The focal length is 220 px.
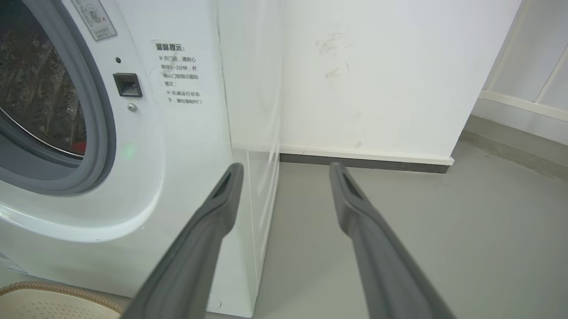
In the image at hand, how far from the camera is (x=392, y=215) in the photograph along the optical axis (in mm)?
683

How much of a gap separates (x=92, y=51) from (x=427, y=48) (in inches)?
31.58

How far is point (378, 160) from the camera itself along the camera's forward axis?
86.3cm

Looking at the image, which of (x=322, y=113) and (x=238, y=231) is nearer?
(x=238, y=231)

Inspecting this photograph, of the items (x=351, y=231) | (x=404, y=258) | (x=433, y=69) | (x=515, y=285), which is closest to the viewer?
(x=404, y=258)

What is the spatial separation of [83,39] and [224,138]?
15.0 cm

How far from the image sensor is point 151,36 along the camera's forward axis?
0.517 ft

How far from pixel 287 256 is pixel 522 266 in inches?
23.98

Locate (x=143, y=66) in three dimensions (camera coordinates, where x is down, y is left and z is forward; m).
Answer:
(-0.071, 0.110, 0.171)

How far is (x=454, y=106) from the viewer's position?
0.733 m

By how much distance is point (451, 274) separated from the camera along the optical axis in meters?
0.516

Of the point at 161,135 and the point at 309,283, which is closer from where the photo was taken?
the point at 161,135

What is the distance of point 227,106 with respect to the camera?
0.615 feet

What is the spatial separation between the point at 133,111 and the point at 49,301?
1.389 feet

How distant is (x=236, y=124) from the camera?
0.712 feet

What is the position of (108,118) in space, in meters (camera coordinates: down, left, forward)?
(-0.041, 0.183, 0.225)

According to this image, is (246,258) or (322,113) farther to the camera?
(322,113)

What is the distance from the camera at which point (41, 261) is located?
0.400 metres

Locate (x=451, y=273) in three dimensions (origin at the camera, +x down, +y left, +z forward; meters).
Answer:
(0.286, -0.411, 0.520)

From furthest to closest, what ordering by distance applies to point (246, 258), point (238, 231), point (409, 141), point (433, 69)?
point (409, 141) > point (433, 69) > point (246, 258) > point (238, 231)

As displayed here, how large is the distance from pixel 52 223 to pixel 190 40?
0.410 meters

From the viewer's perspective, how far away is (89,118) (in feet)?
0.726

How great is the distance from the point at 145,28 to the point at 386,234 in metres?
0.196
